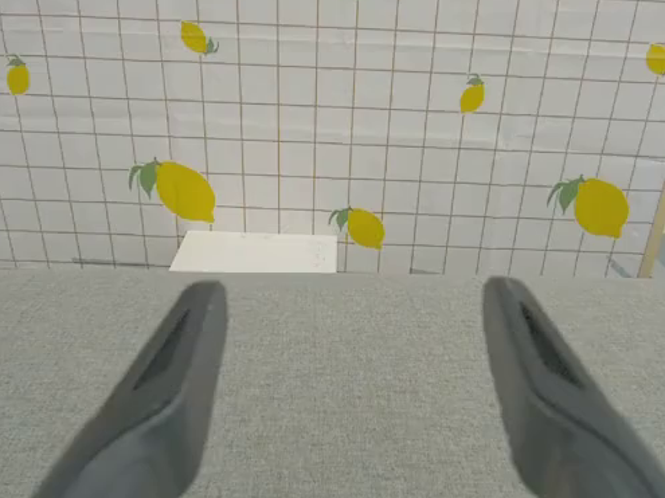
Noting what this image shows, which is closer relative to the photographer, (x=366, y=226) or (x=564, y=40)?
(x=564, y=40)

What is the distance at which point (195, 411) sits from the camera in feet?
0.291

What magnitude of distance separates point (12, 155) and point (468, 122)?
617mm

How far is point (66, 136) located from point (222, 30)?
0.851 ft

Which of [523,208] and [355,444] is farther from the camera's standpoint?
[523,208]

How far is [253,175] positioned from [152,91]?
0.170 m

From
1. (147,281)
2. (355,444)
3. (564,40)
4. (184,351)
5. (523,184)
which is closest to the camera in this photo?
(184,351)

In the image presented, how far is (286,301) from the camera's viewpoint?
39.9 cm

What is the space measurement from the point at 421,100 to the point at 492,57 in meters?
0.102

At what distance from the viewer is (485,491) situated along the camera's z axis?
0.856ft

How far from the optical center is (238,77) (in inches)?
33.14

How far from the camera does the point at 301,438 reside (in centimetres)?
28.6

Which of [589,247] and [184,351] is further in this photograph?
[589,247]

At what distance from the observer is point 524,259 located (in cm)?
96.2

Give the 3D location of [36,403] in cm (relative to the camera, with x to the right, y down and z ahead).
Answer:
(-13.9, 7.2, 30.6)

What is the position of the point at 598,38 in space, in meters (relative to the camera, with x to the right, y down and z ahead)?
(0.332, -0.265, 0.819)

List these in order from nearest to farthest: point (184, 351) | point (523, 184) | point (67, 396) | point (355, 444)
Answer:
point (184, 351) < point (355, 444) < point (67, 396) < point (523, 184)

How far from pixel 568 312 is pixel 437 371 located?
111 mm

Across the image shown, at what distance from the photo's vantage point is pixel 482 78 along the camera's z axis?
84.3cm

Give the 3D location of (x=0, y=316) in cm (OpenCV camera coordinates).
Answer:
(-19.2, 3.9, 37.7)

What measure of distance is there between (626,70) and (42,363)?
78.2 cm

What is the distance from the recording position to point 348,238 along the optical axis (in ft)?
3.119

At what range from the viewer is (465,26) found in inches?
32.02
